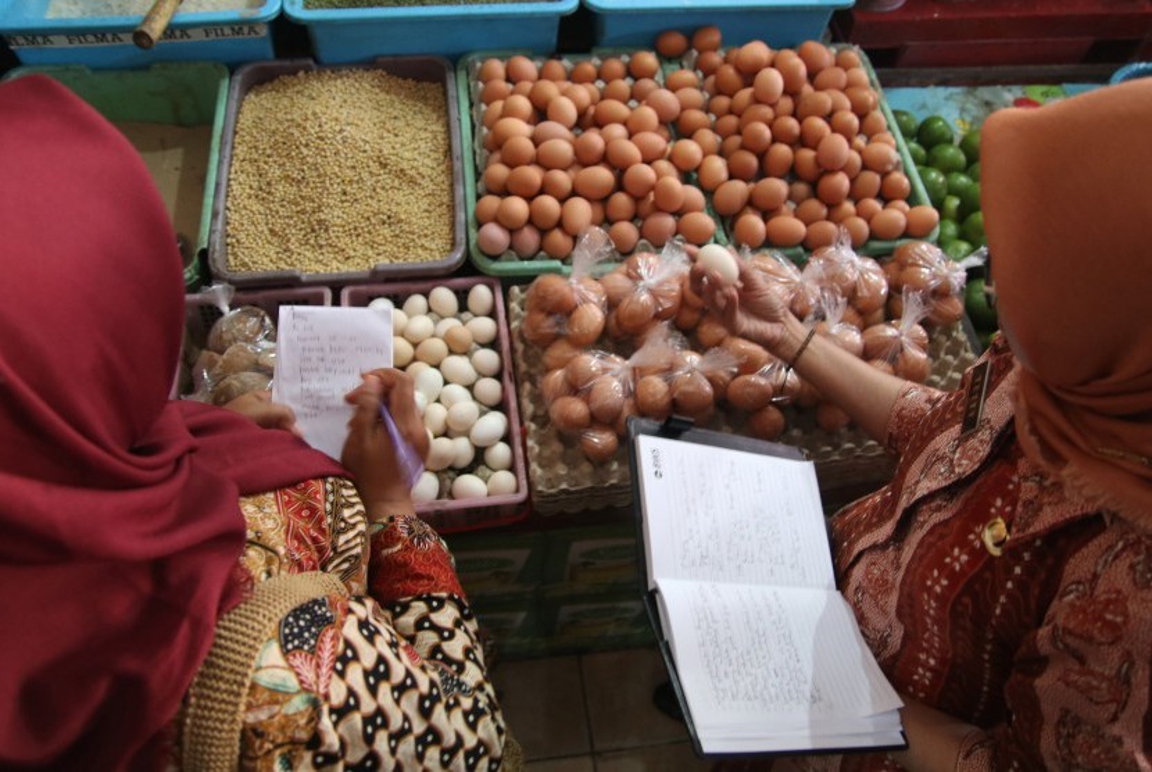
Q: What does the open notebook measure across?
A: Approx. 17 centimeters.
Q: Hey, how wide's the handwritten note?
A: Approx. 13 centimeters.
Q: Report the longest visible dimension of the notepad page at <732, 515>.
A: Approx. 19 centimeters.
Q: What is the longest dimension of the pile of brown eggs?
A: Approx. 56 centimeters.
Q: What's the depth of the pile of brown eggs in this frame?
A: Approx. 136 centimeters.
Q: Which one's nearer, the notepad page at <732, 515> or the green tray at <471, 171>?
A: The notepad page.
